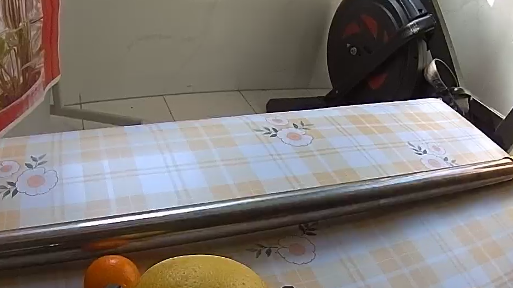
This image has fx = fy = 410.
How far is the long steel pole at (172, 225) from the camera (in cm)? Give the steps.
Actual span: about 2.6 cm
Edges: (170, 208), (175, 245)
Span in the image = sqrt((175 - 170)^2 + (245 - 208)^2) = 37 px
Distance = focal length * actual span / span in the image = 410 * 2.6 / 37 = 28.8 cm
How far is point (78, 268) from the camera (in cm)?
27.7
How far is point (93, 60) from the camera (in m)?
1.264
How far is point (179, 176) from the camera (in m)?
0.367
